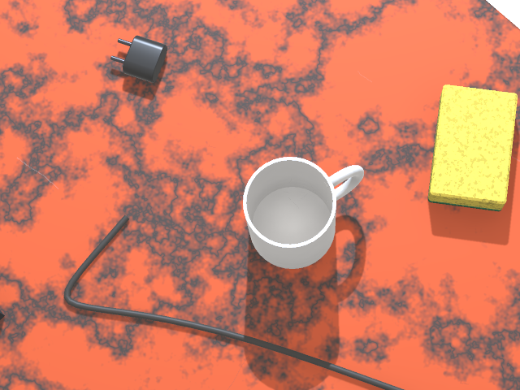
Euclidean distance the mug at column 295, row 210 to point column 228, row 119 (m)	0.11
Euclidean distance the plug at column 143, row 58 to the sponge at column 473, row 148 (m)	0.33
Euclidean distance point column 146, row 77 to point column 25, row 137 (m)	0.13
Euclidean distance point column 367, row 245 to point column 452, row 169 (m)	0.11
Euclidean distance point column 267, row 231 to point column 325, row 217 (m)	0.06
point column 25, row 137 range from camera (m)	1.28
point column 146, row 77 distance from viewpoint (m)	1.27
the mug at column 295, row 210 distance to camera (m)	1.25
